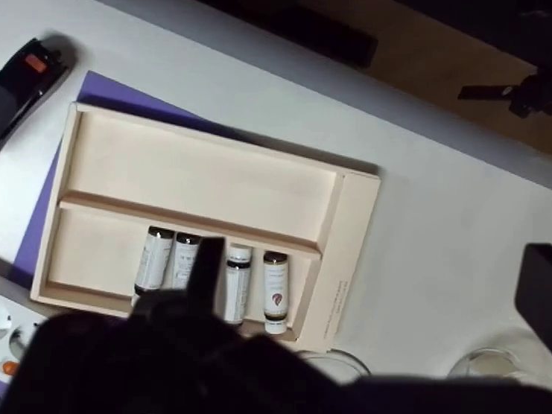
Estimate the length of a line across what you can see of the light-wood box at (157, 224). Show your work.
Real size ~ 28.4 cm
Endpoints: (50, 200), (354, 268)
Size in the image = sqrt((354 - 50)**2 + (268 - 200)**2) = 312 px
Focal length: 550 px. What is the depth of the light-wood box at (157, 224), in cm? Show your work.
Depth = focal length * real size / size in the image = 550 * 28.4 / 312 = 50.1 cm
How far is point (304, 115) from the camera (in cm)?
52.0
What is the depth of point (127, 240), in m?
0.510
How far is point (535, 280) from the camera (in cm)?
15.0
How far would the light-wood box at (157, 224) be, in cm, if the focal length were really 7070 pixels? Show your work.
Depth = focal length * real size / size in the image = 7070 * 28.4 / 312 = 643.6 cm
